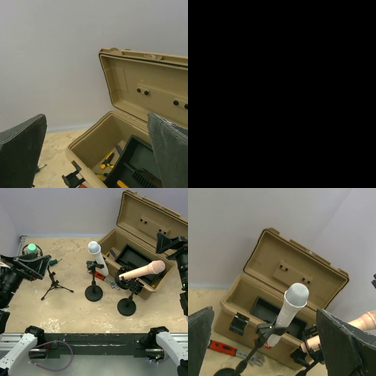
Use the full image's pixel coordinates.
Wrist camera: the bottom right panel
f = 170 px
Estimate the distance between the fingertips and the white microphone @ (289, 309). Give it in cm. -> 20.9
